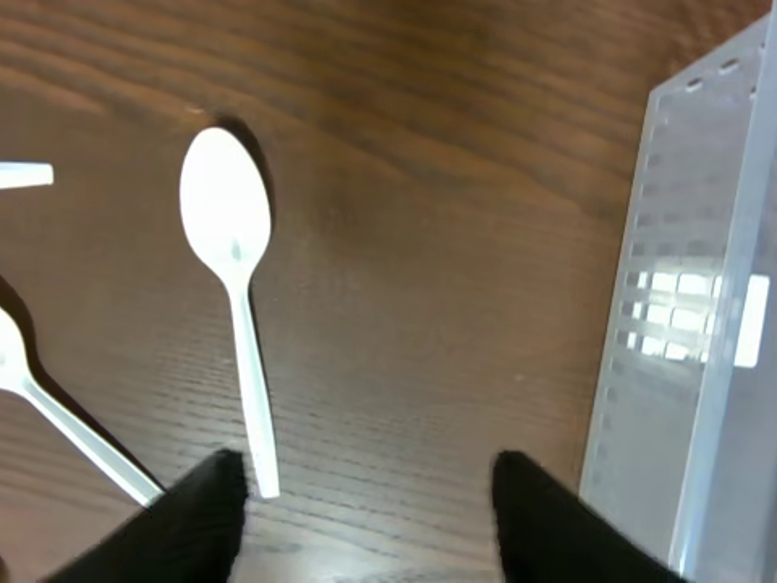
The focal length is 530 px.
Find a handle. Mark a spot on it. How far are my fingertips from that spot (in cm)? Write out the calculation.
Where the fingertips would meet: at (359, 478), depth: about 9.5 cm
Handle: at (250, 361), depth: about 24.3 cm
Forward = object depth - fingertip depth = 24.3 - 9.5 = 14.8 cm
Right of the fingertips: about -5.2 cm
Down from the fingertips: about -0.2 cm
Straight-line distance = sqrt(forward^2 + right^2 + down^2) = sqrt(14.8^2 + (-5.2)^2 + (-0.2)^2) = 15.7 cm
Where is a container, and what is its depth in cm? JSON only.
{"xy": [732, 468], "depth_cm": 26.5}
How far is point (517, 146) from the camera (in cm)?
24.5
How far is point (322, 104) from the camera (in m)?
0.237
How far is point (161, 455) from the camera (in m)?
0.244
